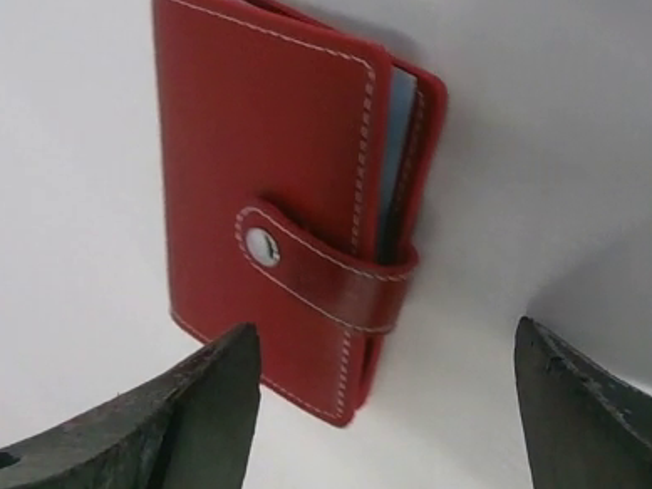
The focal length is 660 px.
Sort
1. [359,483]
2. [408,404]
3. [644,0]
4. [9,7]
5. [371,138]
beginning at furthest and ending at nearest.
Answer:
[9,7], [359,483], [408,404], [371,138], [644,0]

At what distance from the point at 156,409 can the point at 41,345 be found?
0.907 ft

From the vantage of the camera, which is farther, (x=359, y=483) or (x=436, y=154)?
(x=359, y=483)

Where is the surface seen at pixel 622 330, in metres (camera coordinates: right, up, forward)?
(0.060, -0.018, 0.127)

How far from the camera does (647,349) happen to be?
125 millimetres

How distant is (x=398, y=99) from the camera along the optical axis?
13.0 cm

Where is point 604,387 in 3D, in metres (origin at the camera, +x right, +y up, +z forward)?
(0.044, -0.023, 0.099)

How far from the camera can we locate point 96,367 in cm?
31.0

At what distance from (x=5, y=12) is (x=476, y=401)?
206 mm

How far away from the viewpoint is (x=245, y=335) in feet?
0.44

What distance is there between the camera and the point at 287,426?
0.732 feet

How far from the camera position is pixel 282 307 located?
166 millimetres

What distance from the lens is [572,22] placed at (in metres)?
0.11

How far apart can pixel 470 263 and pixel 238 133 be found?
60 mm

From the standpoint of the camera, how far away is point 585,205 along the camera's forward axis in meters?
0.12

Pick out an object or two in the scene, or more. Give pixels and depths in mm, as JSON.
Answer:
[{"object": "card holder", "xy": [290, 208], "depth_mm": 150}]

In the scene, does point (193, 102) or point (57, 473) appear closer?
point (57, 473)
